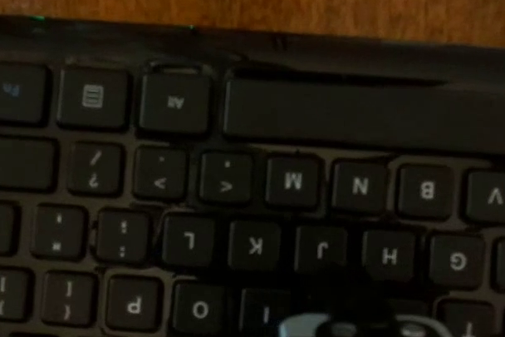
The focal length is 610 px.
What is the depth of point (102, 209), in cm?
17.5
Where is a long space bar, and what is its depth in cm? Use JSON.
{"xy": [399, 118], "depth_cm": 17.2}
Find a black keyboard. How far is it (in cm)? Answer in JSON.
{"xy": [22, 201], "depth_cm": 17.7}
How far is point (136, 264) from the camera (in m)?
0.175
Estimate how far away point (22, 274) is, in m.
0.174
